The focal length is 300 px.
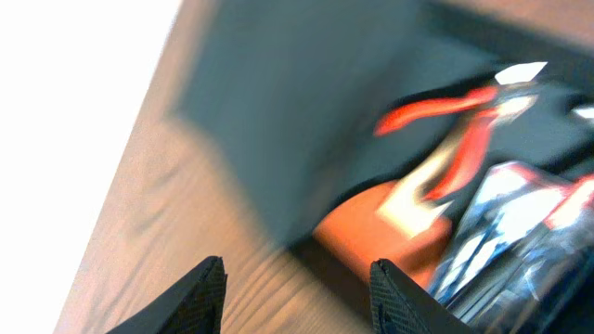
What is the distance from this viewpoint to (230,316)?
345 mm

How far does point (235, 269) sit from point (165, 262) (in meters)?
0.12

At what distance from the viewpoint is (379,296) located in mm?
84

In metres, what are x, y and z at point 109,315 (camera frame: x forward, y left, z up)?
(0.462, 0.295, -0.230)

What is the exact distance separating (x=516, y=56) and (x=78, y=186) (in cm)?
53.6

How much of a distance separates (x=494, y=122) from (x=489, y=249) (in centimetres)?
9.0

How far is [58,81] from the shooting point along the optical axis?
33.6cm

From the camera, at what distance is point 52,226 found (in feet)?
1.45

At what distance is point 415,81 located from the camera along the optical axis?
0.788 ft

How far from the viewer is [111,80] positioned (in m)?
0.38

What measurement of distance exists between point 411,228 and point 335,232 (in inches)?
2.59

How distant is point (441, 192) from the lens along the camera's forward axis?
222 millimetres

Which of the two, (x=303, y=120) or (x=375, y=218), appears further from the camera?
(x=303, y=120)

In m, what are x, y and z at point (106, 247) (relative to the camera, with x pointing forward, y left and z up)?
(0.455, 0.295, -0.122)

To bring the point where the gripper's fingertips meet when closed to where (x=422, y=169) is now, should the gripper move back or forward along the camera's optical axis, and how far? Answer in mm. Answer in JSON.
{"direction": "forward", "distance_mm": 135}

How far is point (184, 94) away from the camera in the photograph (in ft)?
1.19

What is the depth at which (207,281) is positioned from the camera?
0.257 ft

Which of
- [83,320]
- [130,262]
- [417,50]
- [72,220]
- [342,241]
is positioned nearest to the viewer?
[417,50]

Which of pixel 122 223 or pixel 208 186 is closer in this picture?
pixel 208 186

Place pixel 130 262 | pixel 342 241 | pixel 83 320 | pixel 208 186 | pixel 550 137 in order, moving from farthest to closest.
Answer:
1. pixel 83 320
2. pixel 130 262
3. pixel 208 186
4. pixel 342 241
5. pixel 550 137

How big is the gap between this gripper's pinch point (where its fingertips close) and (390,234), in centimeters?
16.7

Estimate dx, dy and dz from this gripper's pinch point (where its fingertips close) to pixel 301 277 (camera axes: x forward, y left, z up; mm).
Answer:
(204, -3, -76)

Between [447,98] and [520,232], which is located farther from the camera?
[447,98]

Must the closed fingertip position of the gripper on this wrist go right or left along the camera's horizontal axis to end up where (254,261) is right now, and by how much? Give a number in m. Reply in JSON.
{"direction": "left", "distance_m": 0.047}

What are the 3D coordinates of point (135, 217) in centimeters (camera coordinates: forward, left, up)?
(41.8, 22.9, -7.0)

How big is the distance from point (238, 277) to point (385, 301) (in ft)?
0.94
